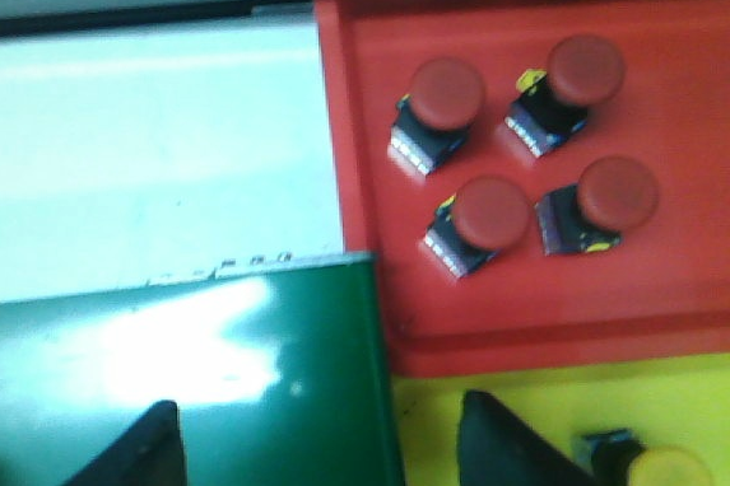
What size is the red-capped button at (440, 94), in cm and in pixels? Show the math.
True size ~ 3.5 cm
Endpoints: (410, 94), (483, 94)
Size in pixels = 483 - 410 = 73 px
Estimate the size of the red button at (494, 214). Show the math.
True size ~ 3.6 cm
Endpoints: (454, 201), (528, 225)
Size in pixels = sqrt((528 - 454)**2 + (225 - 201)**2) = 78 px
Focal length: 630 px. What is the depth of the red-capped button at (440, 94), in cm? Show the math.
Distance = focal length * true size / size in pixels = 630 * 3.5 / 73 = 30.2 cm
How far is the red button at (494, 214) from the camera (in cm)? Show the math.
Distance = focal length * true size / size in pixels = 630 * 3.6 / 78 = 29.1 cm
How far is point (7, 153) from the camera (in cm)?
38.0
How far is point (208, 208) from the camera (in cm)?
37.5
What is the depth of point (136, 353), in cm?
29.5
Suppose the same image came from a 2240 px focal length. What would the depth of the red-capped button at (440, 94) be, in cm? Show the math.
Distance = focal length * true size / size in pixels = 2240 * 3.5 / 73 = 107.4 cm
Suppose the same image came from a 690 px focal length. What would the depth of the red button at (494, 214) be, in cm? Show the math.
Distance = focal length * true size / size in pixels = 690 * 3.6 / 78 = 31.8 cm
